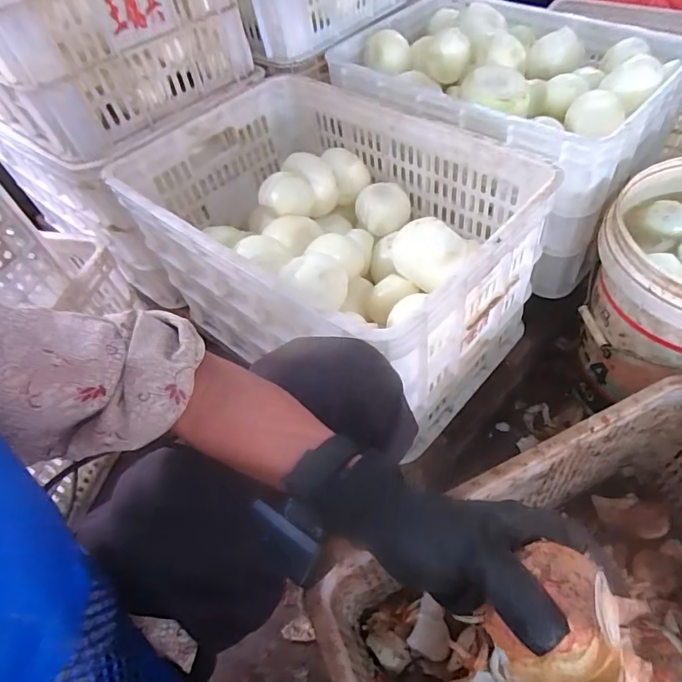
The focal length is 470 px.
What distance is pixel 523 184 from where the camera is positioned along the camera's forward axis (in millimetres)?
607

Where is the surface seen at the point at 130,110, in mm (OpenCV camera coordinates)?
(-284, -312, 715)

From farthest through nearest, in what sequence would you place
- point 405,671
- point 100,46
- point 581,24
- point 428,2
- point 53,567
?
point 428,2, point 581,24, point 100,46, point 405,671, point 53,567

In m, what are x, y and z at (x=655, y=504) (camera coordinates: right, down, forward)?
(0.483, 0.251, 0.651)

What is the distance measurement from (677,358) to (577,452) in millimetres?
200

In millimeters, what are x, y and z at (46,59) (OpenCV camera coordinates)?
(-340, -326, 626)

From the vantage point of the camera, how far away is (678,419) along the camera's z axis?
561mm

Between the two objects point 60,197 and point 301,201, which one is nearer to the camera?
point 301,201

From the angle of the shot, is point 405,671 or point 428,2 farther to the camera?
point 428,2

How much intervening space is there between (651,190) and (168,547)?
2.579 ft

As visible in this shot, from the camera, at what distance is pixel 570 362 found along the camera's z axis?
87.4 centimetres

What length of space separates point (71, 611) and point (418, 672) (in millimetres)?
493

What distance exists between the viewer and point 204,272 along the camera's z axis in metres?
0.661

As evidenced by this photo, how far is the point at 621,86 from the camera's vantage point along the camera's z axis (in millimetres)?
654

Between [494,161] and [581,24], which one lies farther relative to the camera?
[581,24]

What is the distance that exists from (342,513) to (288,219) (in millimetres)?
489

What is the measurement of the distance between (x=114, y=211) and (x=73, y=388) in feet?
1.729

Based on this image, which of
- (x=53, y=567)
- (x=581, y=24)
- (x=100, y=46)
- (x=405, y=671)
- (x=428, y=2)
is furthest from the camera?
(x=428, y=2)

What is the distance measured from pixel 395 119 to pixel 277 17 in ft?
0.901

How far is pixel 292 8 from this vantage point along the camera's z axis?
0.805 meters

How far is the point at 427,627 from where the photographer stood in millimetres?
597

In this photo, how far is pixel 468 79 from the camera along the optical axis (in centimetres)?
72.3

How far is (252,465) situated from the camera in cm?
34.7
